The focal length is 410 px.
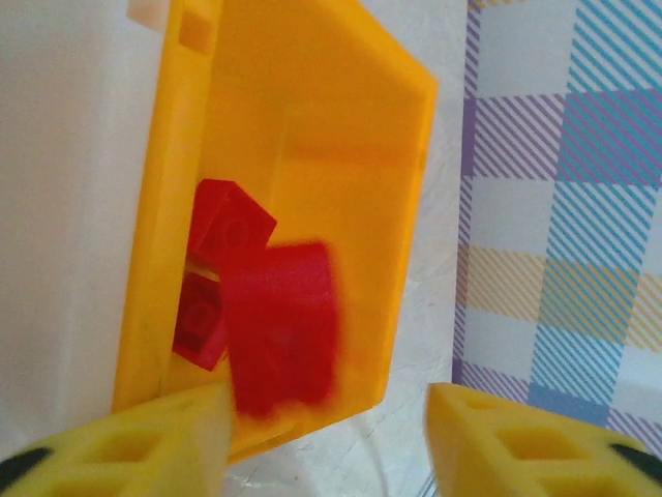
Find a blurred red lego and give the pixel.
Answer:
(282, 329)

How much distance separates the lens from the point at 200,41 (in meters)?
0.080

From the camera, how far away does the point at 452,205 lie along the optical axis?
0.410 meters

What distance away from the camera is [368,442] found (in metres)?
0.353

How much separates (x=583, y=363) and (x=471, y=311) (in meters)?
0.140

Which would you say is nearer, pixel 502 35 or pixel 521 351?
pixel 502 35

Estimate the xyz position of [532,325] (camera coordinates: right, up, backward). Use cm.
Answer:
(25.5, -9.3, -49.8)

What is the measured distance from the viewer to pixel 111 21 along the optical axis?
2.63 inches

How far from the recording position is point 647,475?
5.5 cm

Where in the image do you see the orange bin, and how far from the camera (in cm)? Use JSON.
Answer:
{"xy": [341, 123], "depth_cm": 17.9}

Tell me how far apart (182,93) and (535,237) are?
46.7 cm

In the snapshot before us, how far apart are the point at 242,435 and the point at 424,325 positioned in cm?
27.6

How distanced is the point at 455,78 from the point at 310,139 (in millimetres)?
235

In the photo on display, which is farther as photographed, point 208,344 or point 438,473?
point 208,344

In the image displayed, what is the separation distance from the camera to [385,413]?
0.368 m

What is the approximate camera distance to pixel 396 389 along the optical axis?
1.245 ft

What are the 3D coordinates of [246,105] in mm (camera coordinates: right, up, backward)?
(-36, 66, -184)

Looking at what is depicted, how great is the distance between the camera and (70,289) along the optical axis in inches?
2.70

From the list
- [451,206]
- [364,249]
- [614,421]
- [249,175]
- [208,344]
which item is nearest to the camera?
[208,344]
